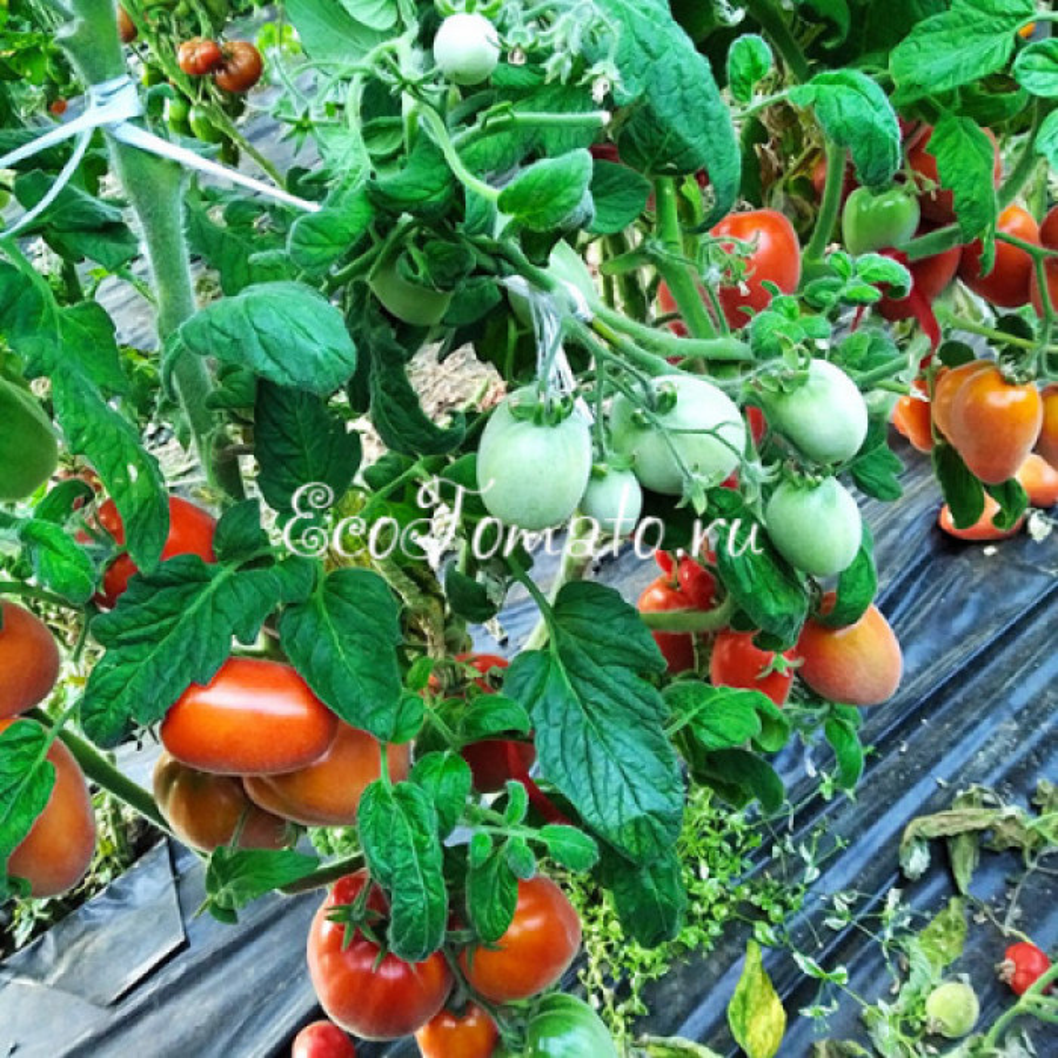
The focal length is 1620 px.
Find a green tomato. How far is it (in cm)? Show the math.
Position in the image: (532, 464)
Edges: (528, 387), (537, 531)
Size in pixels = √((537 − 528)² + (531 − 387)²) = 144 px
Actual size ≈ 5.4 cm
Distance from the camera = focal length × actual size ÷ size in pixels = 1620 × 5.4 ÷ 144 = 60.8 cm
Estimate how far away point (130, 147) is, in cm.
64.2
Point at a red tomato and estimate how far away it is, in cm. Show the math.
Position in the image: (250, 721)
Edges: (162, 726), (334, 717)
Size in pixels = √((334 − 162)² + (726 − 717)²) = 172 px
Actual size ≈ 7.2 cm
Distance from the camera = focal length × actual size ÷ size in pixels = 1620 × 7.2 ÷ 172 = 67.8 cm
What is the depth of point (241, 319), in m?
0.570
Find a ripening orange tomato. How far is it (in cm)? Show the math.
Position in the image: (995, 423)
Edges: (992, 484), (996, 368)
Size in pixels = √((996 − 992)² + (484 − 368)²) = 116 px
Actual size ≈ 6.7 cm
Distance from the camera = focal length × actual size ÷ size in pixels = 1620 × 6.7 ÷ 116 = 93.6 cm
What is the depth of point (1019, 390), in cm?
93.8
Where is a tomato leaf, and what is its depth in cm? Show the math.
Position in the image: (603, 721)
Edges: (564, 588), (643, 860)
Size in pixels = √((643 − 564)² + (860 − 588)²) = 283 px
Actual size ≈ 12.6 cm
Distance from the camera = focal length × actual size ÷ size in pixels = 1620 × 12.6 ÷ 283 = 72.1 cm
